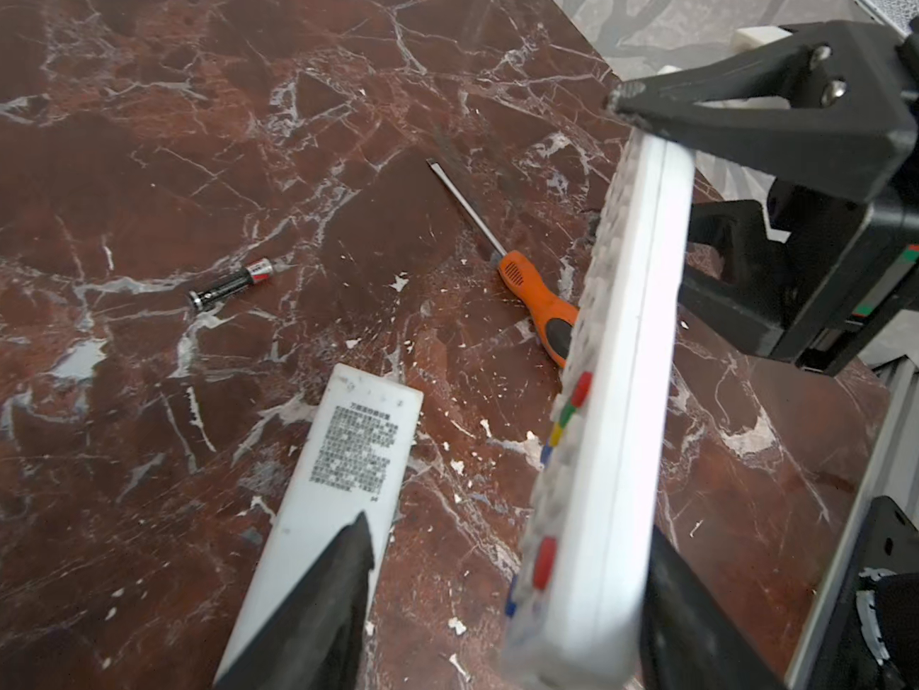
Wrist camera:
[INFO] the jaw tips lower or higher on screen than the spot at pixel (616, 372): Lower.
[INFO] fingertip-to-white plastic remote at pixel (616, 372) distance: 42 millimetres.
